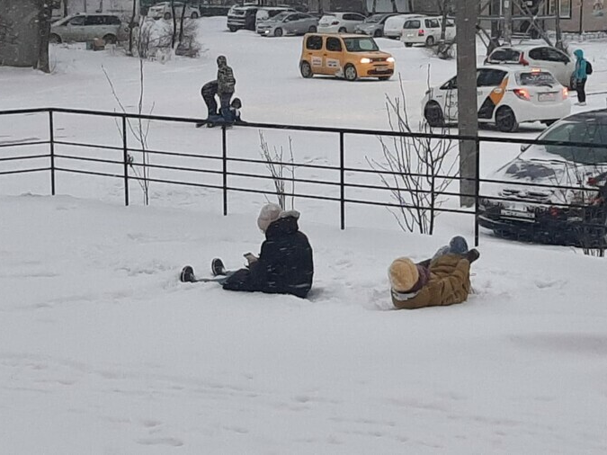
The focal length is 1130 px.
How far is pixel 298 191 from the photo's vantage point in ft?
52.3

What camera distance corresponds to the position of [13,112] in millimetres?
12797

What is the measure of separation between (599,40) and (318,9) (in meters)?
19.8

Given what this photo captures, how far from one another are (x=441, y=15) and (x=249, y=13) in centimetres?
1196

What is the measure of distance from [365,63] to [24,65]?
11.5 meters

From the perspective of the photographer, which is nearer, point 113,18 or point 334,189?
point 334,189

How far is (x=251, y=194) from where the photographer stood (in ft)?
52.6

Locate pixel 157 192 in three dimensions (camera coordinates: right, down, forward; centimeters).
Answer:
(-203, -48, 1585)

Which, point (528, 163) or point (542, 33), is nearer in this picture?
point (528, 163)

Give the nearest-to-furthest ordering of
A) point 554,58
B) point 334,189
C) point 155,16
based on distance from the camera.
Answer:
point 334,189, point 554,58, point 155,16

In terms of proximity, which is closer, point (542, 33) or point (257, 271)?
point (257, 271)

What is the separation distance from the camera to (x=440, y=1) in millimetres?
58266

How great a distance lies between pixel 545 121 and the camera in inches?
981

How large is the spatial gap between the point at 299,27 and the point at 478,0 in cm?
4684

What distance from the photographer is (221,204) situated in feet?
49.3

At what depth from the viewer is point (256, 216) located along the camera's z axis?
39.5 ft

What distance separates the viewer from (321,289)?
8515mm

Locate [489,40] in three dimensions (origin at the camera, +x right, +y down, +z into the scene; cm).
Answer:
(750, -756, 4544)

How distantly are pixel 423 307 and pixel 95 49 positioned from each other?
4109cm

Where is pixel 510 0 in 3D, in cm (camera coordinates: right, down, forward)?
(875, -961, 4768)

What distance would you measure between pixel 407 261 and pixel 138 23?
140 feet

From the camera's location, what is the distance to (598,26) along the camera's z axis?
6742 centimetres

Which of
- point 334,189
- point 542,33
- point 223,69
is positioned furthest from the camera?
point 542,33
